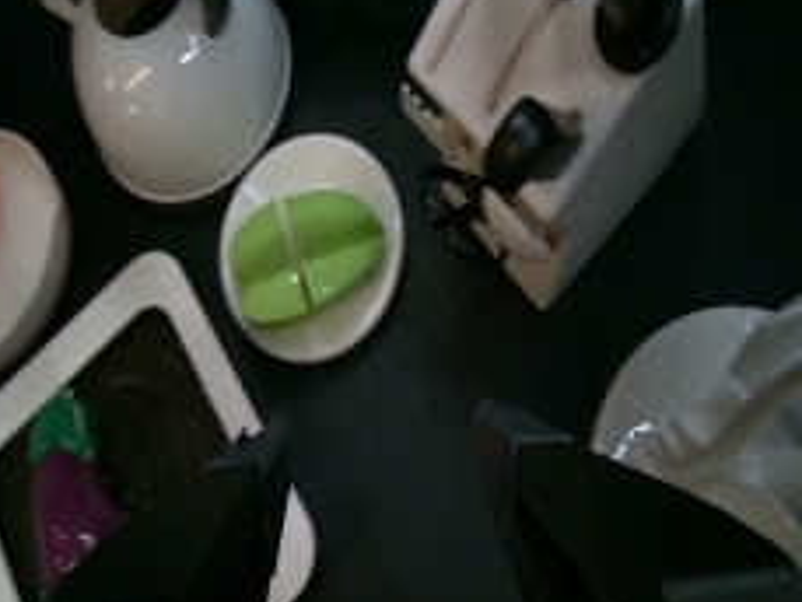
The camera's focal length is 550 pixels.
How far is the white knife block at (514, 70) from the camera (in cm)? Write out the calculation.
Physical size ≈ 12.2 cm
Edge pixels: (433, 17), (663, 170)
Size in the image = √((663 − 433)² + (170 − 17)²) = 276 px
Depth = focal length × physical size / size in the image = 550 × 12.2 / 276 = 24.3 cm
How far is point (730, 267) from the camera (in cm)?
25.7
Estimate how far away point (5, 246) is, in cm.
31.5
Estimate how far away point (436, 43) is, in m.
0.246
